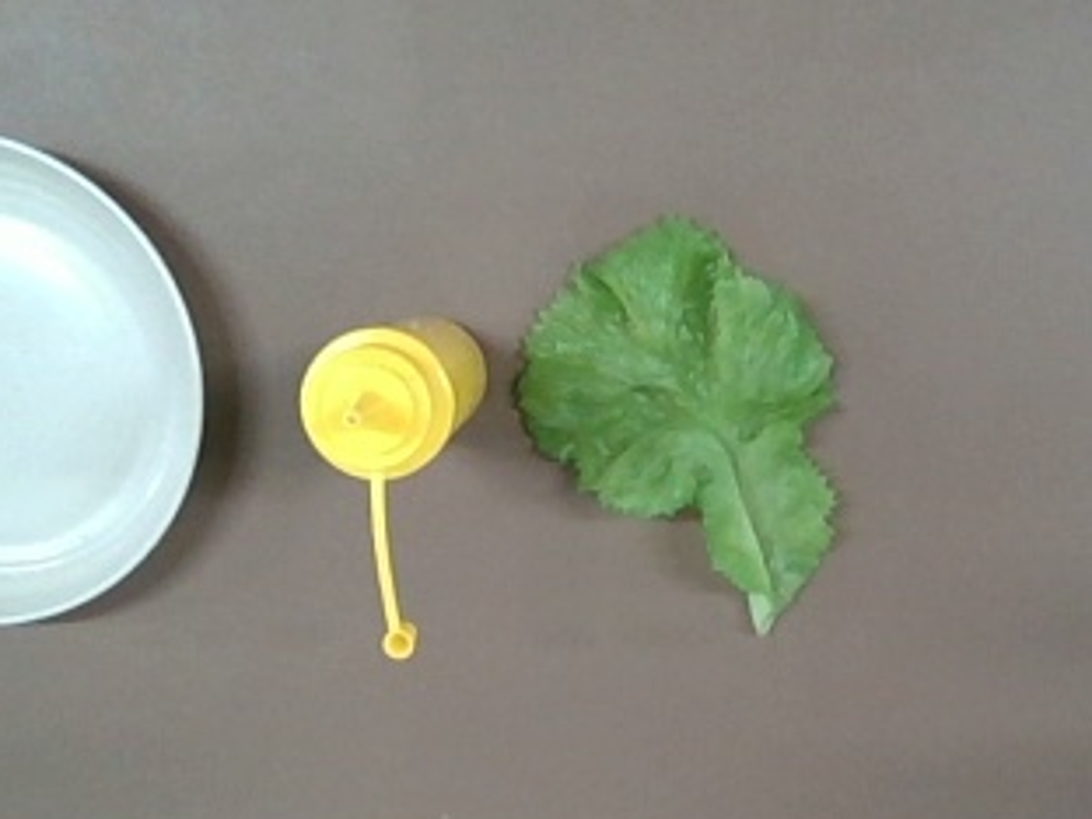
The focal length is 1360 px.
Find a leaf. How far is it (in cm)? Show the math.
Pixel: (677, 372)
Edge pixels: (564, 290), (830, 507)
Apparent size = √((830 − 564)² + (507 − 290)²) = 343 px
Actual size ≈ 13.9 cm
Distance from the camera = focal length × actual size / apparent size = 1360 × 13.9 / 343 = 55.1 cm
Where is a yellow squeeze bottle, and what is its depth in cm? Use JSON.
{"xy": [390, 393], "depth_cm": 40.9}
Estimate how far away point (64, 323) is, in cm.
55.2
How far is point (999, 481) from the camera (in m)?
0.57
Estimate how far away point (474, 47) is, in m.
0.53
